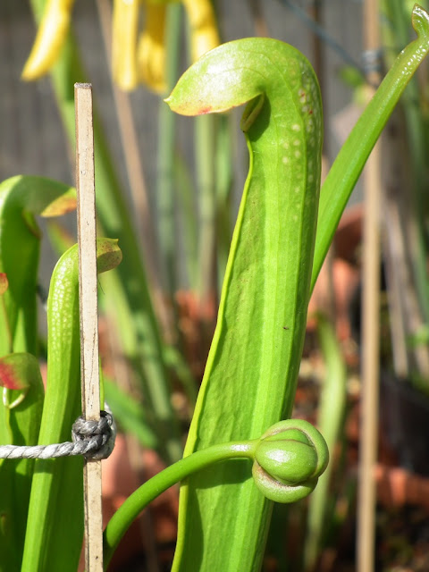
| est. distance the gray knot at (95, 436) to the curved flower stem at (166, 483) (centimeters) | 2.1 |
| d(the green flower bud at (290, 460), the green leaf at (253, 289)) (centimeters) | 4.6 |
| the point at (222, 424) to the point at (54, 314) dist (centimeters) | 5.1 |
